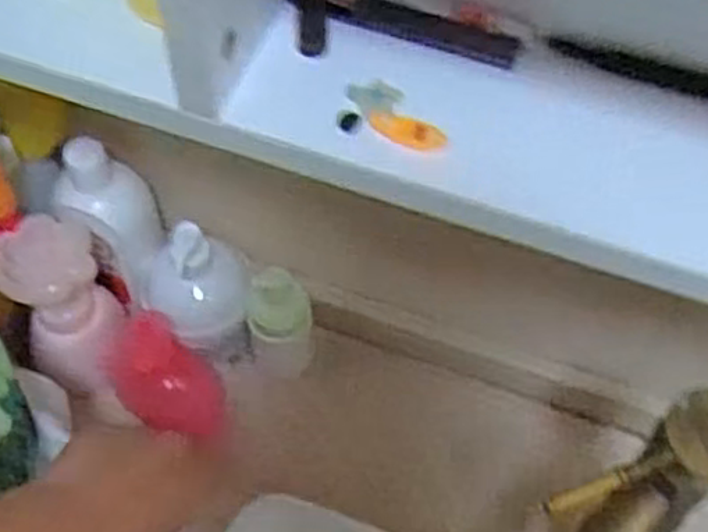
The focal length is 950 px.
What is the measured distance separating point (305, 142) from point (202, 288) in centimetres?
32.0

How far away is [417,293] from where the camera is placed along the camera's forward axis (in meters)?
0.76

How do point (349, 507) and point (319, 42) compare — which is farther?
point (349, 507)

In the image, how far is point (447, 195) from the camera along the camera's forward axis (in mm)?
415

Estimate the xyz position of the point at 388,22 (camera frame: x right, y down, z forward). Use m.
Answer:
(0.017, -0.117, 0.459)

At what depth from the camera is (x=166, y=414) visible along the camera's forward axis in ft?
2.42

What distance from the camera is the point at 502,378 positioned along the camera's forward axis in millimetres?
753

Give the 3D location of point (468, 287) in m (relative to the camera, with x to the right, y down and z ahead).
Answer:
(0.091, 0.017, 0.756)

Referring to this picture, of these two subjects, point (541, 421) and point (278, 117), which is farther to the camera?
point (541, 421)

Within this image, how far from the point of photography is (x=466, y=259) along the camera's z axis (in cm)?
75.4

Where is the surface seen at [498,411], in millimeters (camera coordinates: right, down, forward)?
(115, 116, 753)

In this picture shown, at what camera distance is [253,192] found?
75.8cm

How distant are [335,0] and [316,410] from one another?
1.319 ft

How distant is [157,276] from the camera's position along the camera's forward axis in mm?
719

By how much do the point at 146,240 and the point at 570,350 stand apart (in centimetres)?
33.9

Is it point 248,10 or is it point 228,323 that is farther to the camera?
point 228,323

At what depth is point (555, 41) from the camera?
0.45 metres

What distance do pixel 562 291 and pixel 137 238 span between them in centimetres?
33.1

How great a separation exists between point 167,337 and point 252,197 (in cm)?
15.0

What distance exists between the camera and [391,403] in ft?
2.53

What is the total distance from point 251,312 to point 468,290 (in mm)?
174
